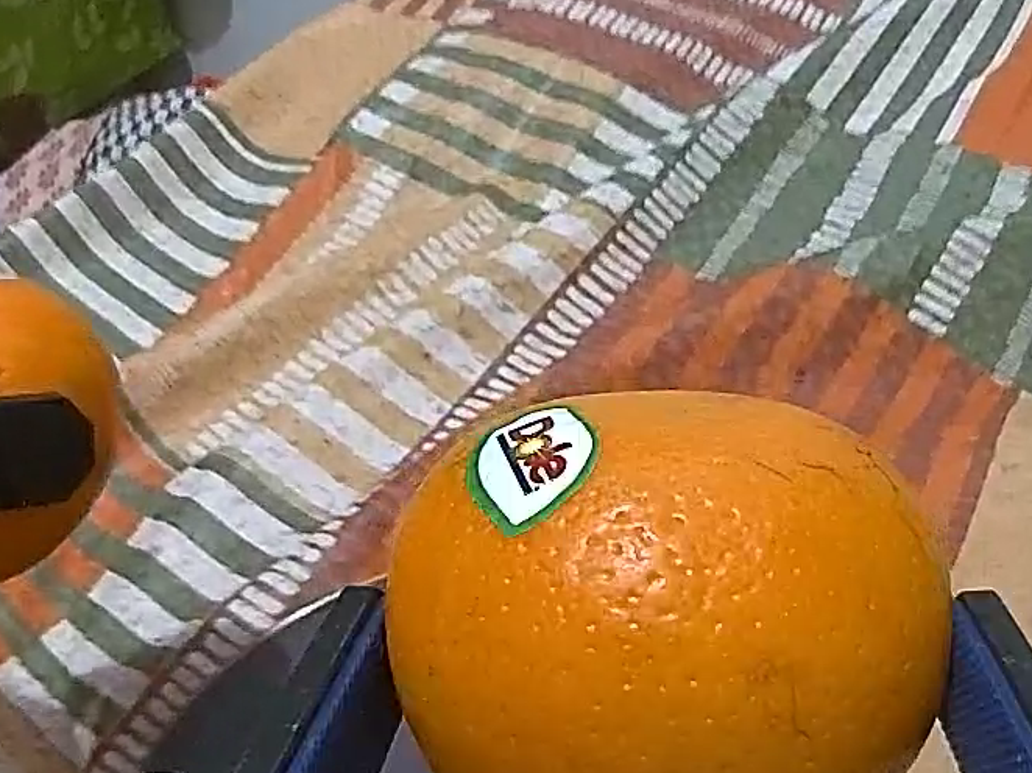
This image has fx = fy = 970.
need width of the Dole sticker
14 mm.
The Dole sticker near <538, 452> to the striped patchwork cloth near <1023, 206>, how far?
A) 217 mm
B) 347 mm
C) 885 mm
D) 554 mm
B)
Say which is nearer to the lens: the Dole sticker or the striped patchwork cloth near <1023, 206>.
A) the striped patchwork cloth
B) the Dole sticker
B)
